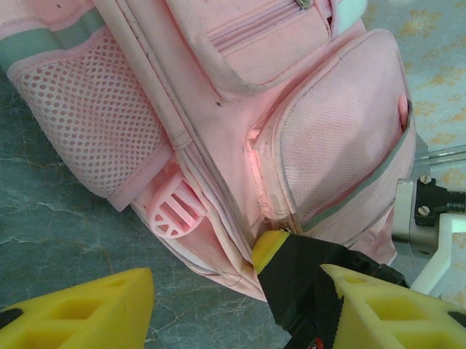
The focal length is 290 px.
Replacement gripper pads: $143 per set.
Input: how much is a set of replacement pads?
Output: $143
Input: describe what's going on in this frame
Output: A pink backpack with mesh pockets and grey-green trim lies on a dark marbled surface. Yellow gripper fingers show at the bottom edge, and a black device with a yellow tip is up against the bag's front pocket. Part of a white and black mechanism is visible at the right.
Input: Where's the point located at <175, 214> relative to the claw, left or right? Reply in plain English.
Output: The side of the gripper that the point located at <175, 214> is on is the left.
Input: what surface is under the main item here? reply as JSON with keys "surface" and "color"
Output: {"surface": "smooth, marbled stone-like surface", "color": "dark grey-green"}
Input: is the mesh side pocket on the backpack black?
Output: No, the mesh is pink.
